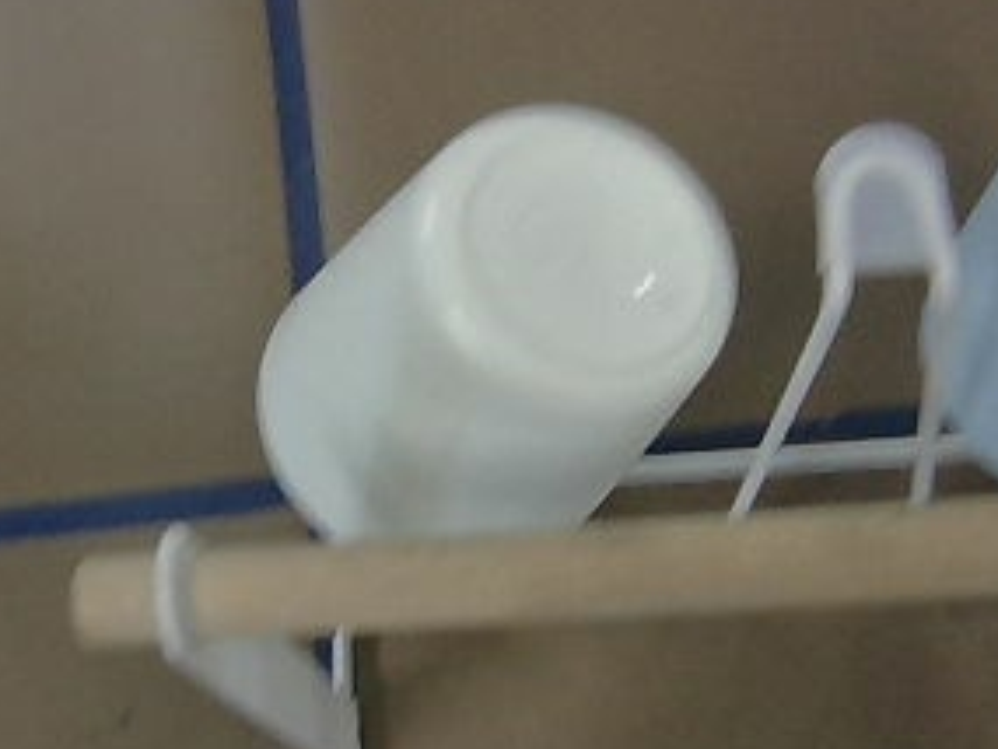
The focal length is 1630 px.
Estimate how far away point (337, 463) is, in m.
0.308
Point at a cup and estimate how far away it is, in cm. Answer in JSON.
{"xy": [484, 358], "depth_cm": 26.3}
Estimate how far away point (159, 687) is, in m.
0.417
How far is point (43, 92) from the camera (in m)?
0.475
